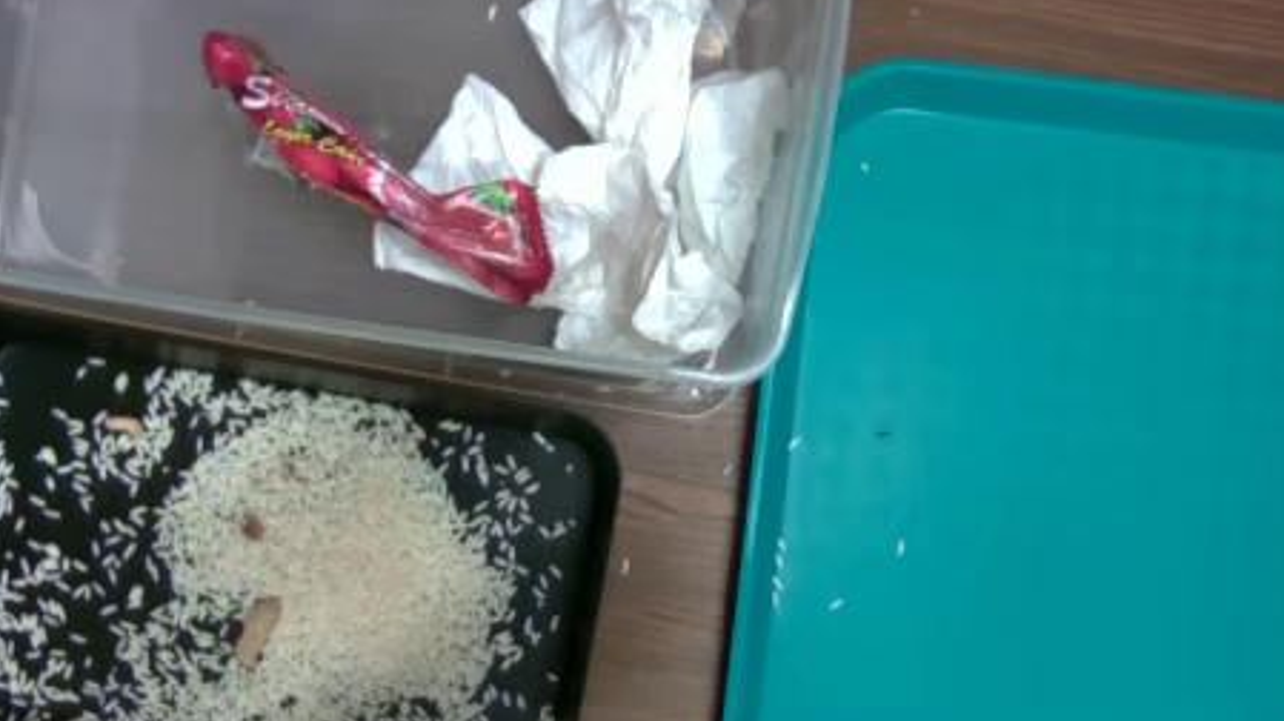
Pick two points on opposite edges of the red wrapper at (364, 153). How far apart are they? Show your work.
Actual size ≈ 13.4 cm
Opposite edges: (205, 61), (553, 264)
Size in the image = √((553 − 205)² + (264 − 61)²) = 403 px
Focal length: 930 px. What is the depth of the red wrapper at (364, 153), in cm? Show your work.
Distance = focal length × actual size / size in the image = 930 × 13.4 / 403 = 30.9 cm
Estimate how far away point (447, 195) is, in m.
0.345
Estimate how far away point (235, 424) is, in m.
0.374
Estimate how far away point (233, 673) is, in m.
0.376
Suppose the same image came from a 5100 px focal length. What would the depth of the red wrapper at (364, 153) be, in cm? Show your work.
Distance = focal length × actual size / size in the image = 5100 × 13.4 / 403 = 169.6 cm
